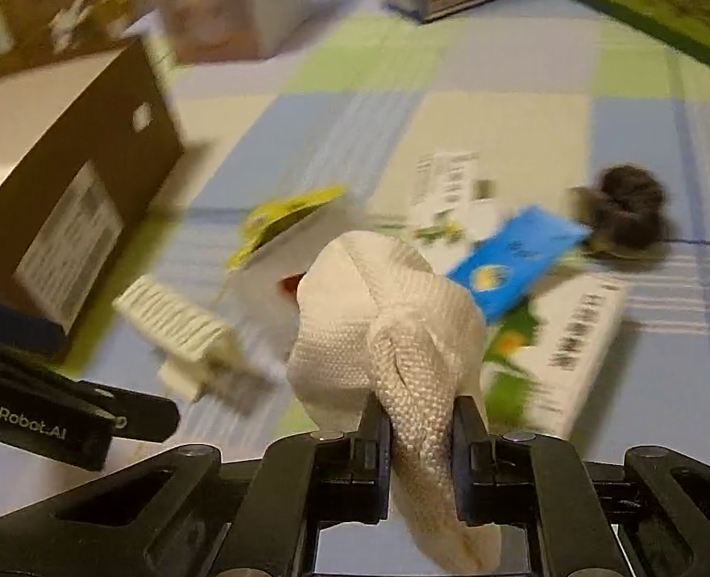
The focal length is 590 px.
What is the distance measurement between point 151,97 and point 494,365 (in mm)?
346

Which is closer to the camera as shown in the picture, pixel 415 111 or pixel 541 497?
pixel 541 497

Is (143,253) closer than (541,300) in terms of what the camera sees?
No

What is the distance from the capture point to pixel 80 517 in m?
0.072

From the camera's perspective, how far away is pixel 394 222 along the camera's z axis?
0.389m

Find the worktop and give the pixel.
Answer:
(501, 95)

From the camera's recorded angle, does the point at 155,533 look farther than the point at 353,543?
No

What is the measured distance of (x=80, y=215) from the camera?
371 mm

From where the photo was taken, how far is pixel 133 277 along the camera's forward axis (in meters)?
0.404

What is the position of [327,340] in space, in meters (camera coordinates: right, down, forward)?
(-0.007, 0.012, 0.143)

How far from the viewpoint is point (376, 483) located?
91 mm

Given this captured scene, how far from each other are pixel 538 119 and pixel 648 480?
40.9 centimetres

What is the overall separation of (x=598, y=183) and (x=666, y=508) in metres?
0.301

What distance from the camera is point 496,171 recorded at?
1.326 ft

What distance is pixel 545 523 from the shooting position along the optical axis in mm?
69

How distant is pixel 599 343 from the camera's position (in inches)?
10.14

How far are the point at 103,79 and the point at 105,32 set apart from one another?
0.956 meters

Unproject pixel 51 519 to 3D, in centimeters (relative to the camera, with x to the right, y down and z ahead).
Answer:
(-3.9, 2.9, 6.6)
